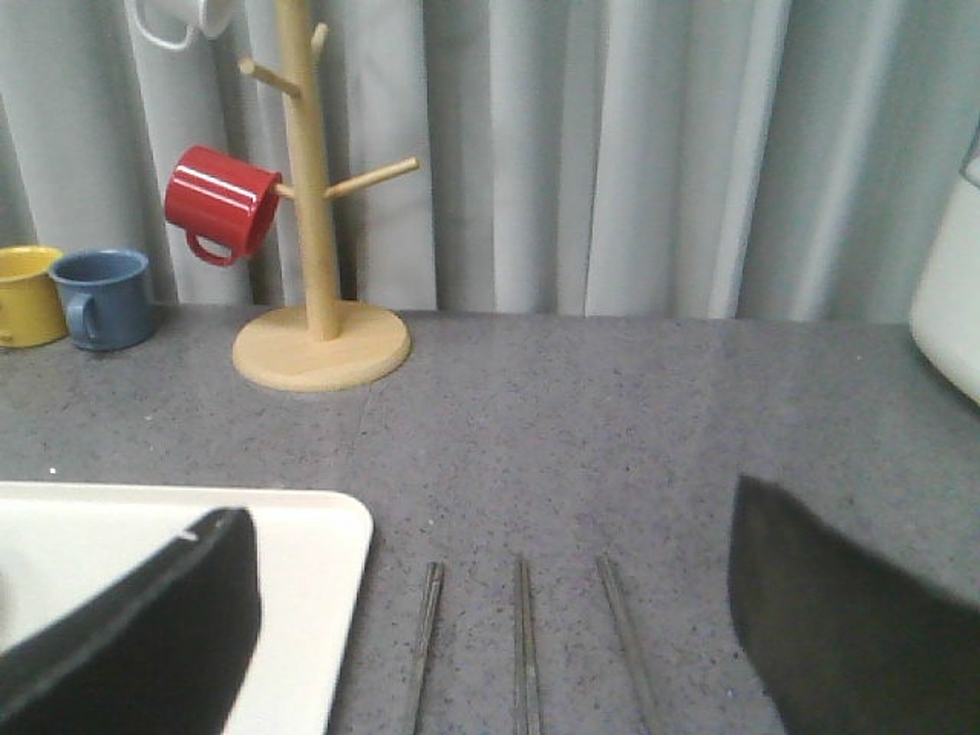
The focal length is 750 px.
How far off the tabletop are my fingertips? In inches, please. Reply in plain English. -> I'd estimate 9.2 in.
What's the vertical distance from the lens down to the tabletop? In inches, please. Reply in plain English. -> The camera is at 12.5 in.
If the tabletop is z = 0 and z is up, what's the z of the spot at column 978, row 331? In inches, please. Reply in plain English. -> Its height is 2.7 in.
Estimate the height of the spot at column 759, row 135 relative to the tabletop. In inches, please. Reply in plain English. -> Its height is 6.8 in.
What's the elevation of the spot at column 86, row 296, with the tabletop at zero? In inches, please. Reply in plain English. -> Its height is 2.1 in.
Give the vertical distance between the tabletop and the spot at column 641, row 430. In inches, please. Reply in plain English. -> Its height is 0.0 in.
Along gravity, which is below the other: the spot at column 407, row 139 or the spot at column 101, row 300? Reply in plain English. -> The spot at column 101, row 300 is lower.
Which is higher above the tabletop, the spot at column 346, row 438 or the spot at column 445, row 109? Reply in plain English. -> It's the spot at column 445, row 109.
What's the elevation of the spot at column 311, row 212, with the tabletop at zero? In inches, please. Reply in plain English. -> Its height is 4.9 in.
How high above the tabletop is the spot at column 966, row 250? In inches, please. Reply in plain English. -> Its height is 4.5 in.
